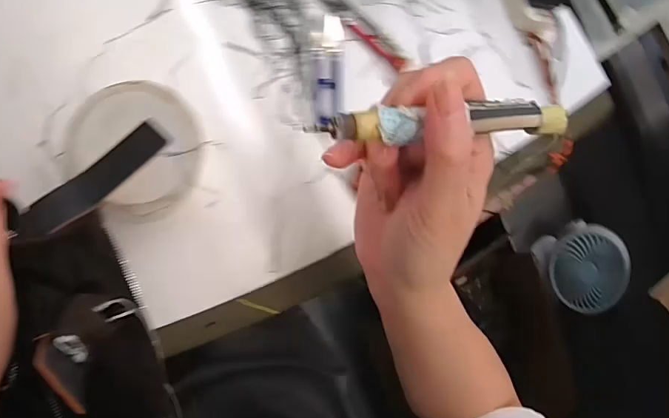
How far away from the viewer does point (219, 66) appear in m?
0.33

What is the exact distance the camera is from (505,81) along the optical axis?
0.41 meters

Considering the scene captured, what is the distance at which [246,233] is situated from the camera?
0.32 metres

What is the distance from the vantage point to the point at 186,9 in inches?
12.78

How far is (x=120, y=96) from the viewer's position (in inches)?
10.37

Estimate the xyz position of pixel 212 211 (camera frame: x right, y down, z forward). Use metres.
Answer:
(-0.086, 0.002, 0.314)

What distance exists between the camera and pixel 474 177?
20.2 cm

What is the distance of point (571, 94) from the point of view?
0.42m

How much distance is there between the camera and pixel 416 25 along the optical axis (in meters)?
0.39

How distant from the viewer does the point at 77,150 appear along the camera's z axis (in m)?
0.25

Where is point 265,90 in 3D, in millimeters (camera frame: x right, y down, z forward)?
(-52, -91, 340)

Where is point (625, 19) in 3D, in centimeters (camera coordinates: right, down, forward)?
(46.5, -24.4, 54.7)
